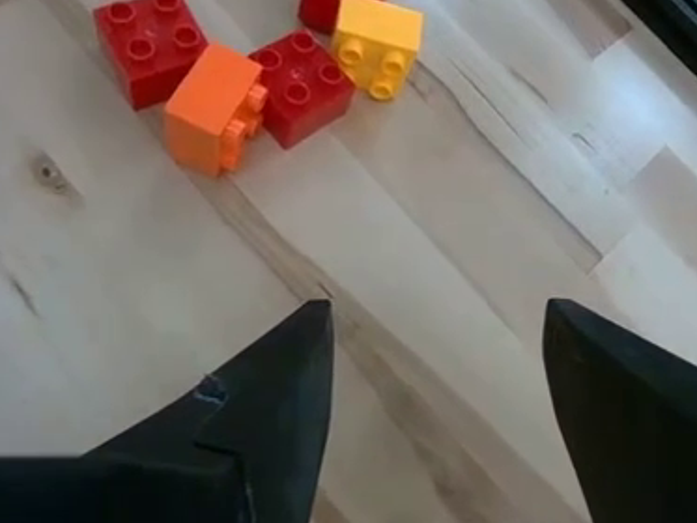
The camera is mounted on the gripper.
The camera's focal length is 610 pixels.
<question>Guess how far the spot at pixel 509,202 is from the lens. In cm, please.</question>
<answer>roughly 24.7 cm</answer>
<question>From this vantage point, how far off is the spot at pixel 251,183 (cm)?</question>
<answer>roughly 22.5 cm</answer>
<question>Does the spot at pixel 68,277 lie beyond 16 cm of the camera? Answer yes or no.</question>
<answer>yes</answer>
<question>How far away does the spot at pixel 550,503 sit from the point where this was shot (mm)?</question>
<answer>roughly 210 mm</answer>
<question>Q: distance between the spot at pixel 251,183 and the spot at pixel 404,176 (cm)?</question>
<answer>roughly 6.0 cm</answer>
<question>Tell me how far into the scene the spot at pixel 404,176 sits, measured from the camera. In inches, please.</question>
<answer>roughly 9.5 in</answer>
